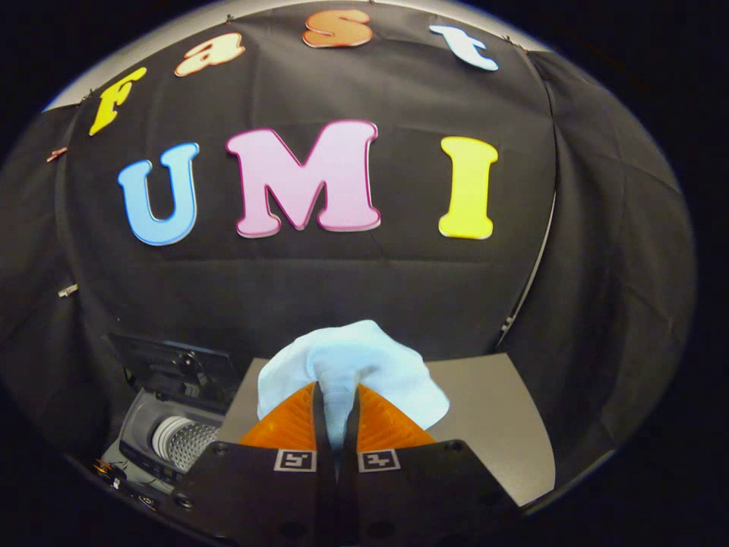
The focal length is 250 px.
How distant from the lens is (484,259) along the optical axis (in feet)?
2.121

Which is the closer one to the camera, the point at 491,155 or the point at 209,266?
the point at 491,155

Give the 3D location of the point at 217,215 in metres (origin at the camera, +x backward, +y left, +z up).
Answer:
(-0.539, 0.369, 0.176)

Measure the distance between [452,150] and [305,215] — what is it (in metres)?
0.407

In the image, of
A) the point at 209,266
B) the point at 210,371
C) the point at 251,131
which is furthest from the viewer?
the point at 209,266

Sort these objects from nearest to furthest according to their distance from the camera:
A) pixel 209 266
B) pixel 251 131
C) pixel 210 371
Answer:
pixel 210 371
pixel 251 131
pixel 209 266

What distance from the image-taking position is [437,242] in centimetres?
61.8

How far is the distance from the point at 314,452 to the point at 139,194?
0.833 metres

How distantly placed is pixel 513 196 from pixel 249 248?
2.387 feet

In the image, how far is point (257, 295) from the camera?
0.648 m

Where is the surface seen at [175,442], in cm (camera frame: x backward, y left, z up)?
(-32.1, 44.3, -47.0)

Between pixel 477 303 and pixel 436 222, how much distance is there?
1.059 ft

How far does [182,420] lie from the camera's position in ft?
1.226

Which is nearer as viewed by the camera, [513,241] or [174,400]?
[174,400]

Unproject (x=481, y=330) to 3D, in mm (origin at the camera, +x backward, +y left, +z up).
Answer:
(-766, -406, -215)

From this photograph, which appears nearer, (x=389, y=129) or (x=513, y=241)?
(x=389, y=129)

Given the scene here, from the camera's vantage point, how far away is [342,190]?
0.544 meters

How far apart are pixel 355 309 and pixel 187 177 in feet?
2.067

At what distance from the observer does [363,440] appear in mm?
78

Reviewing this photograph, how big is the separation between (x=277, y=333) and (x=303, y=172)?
1.761ft

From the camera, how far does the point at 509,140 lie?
1.599 feet

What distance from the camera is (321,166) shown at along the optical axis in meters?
0.515

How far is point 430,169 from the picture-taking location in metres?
0.531
